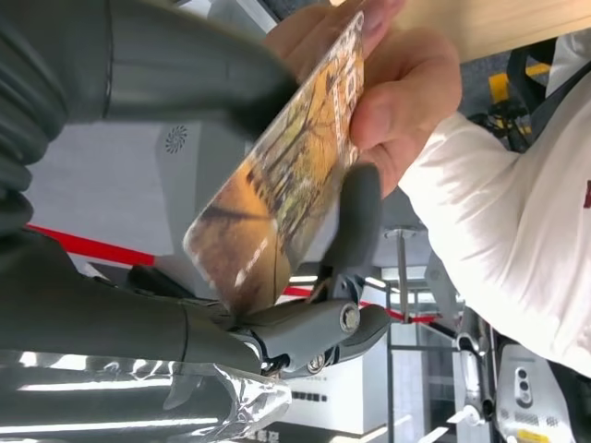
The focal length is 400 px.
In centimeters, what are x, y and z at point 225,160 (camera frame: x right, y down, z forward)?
(-21.2, -18.8, 122.3)

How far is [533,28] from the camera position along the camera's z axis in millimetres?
410

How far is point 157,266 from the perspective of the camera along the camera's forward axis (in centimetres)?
110.3

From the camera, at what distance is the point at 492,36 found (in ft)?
1.40

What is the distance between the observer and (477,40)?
43.0 cm

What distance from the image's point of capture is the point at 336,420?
4.49 metres

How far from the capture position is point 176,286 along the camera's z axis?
103.1 cm

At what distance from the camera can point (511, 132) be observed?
1.79m

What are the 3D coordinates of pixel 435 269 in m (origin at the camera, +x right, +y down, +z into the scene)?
(1.185, 0.411, 3.334)

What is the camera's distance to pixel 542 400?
135.7cm

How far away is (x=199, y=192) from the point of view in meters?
1.11

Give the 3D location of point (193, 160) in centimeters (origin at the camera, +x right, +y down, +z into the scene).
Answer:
(-28.9, -17.4, 113.8)
